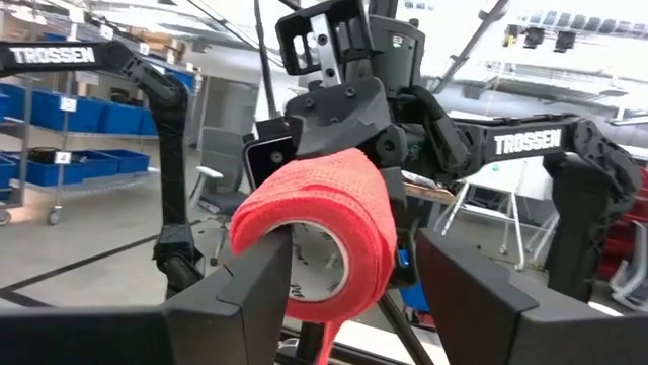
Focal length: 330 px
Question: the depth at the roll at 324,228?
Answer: It's 0.09 meters away.

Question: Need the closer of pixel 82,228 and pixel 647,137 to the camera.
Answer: It looks like pixel 82,228 is nearer.

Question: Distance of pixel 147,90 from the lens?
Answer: 0.47 meters from the camera.

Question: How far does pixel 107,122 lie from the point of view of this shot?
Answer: About 3.08 meters.

